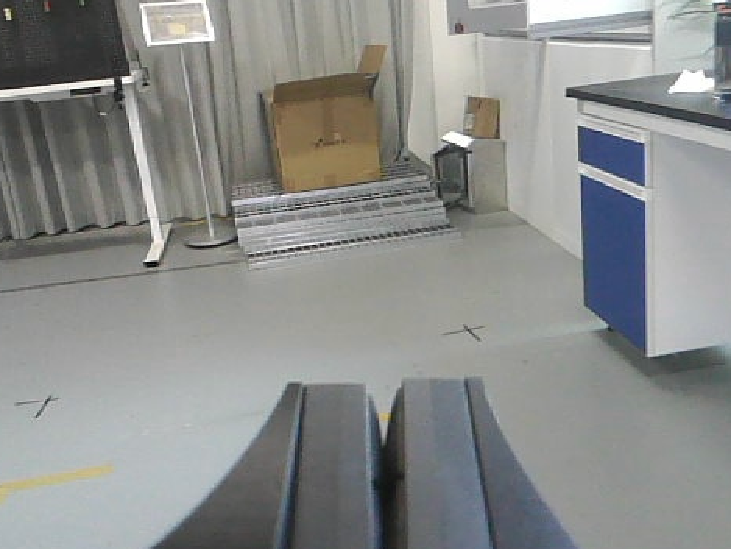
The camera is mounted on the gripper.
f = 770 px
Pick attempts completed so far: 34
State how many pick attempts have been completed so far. So far, 34 pick attempts have been completed.
how far apart the cardboard box @ (x=323, y=133) and the grey floor @ (x=214, y=351)
Measure in feet. Round it. Reply in plain English. Roughly 5 feet.
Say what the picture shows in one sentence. The picture shows a gripper's view of a workroom with a grey floor, an open cardboard box on metal steps, and a counter with blue fronts.
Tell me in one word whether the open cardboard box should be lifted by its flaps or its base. Base
Find the distance between the cardboard box @ (x=323, y=133) and the camera. Measure in feet. Round it. Reply in plain English. It's about 12 feet away.
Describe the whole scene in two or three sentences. A room with a grey floor has a long grey curtain along the back, with an open cardboard box resting on a stepped metal platform in front of it. A white-legged table and a sign on a stand are on the left, and a dark-topped counter with blue fronts is on the right. Black crosses and yellow marks are on the floor, and two dark gripper fingers reach in from the bottom.
